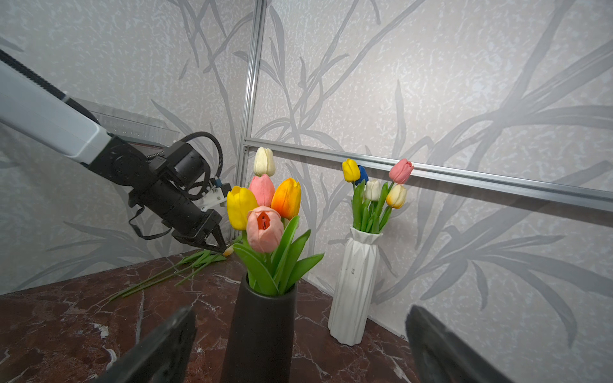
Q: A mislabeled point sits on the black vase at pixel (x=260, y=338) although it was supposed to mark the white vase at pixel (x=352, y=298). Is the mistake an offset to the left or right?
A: left
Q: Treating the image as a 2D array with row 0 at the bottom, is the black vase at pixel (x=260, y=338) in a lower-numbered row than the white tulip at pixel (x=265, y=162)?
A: yes
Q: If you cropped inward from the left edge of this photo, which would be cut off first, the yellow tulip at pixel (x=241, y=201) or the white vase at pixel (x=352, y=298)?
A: the yellow tulip
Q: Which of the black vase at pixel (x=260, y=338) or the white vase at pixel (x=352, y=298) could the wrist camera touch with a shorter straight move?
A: the black vase
